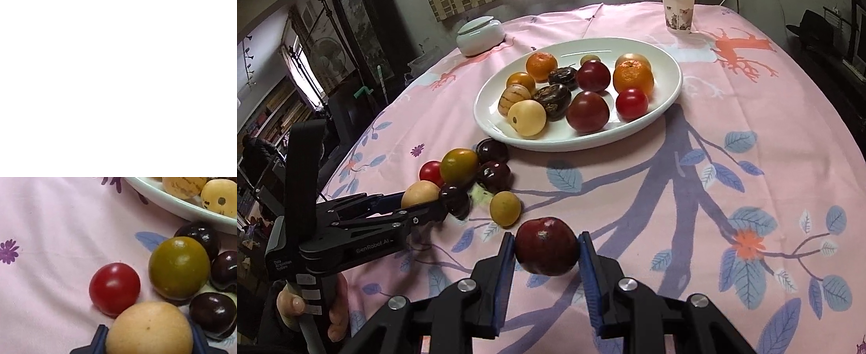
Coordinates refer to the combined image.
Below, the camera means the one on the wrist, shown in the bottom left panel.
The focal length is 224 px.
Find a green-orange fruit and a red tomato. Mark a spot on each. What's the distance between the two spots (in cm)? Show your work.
Green-orange fruit: pixel (180, 267), depth ≈ 12.7 cm
Red tomato: pixel (115, 288), depth ≈ 12.3 cm
Gap across the image ≈ 3.9 cm
Depth gap = 12.7 - 12.3 = 0.4 cm
Distance = √(gap across the image² + depth gap²) = √(3.9² + 0.4²) = 3.9 cm
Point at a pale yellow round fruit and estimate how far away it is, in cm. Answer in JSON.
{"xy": [150, 342], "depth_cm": 9.5}
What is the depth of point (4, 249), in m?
0.16
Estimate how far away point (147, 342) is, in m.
0.10
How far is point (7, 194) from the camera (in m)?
0.20
